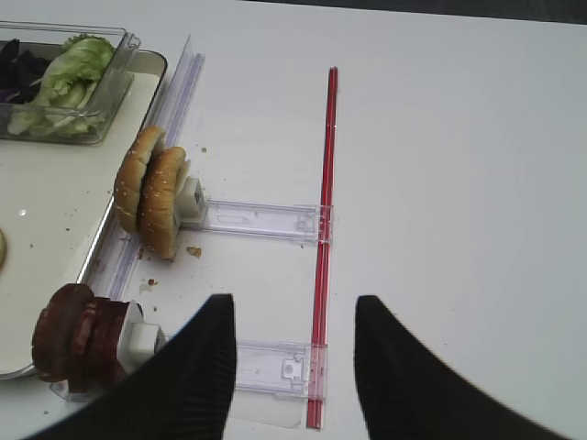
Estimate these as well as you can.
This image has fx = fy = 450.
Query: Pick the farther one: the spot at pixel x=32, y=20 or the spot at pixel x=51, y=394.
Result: the spot at pixel x=32, y=20
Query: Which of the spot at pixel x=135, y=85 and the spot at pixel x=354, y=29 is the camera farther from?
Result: the spot at pixel x=354, y=29
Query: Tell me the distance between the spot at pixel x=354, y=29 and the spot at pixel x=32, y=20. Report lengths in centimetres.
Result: 41.0 centimeters
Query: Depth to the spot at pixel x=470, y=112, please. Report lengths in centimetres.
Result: 49.8 centimeters
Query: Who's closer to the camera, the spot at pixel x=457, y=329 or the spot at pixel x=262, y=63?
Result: the spot at pixel x=457, y=329
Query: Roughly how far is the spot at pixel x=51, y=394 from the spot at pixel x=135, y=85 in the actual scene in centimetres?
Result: 32.6 centimeters
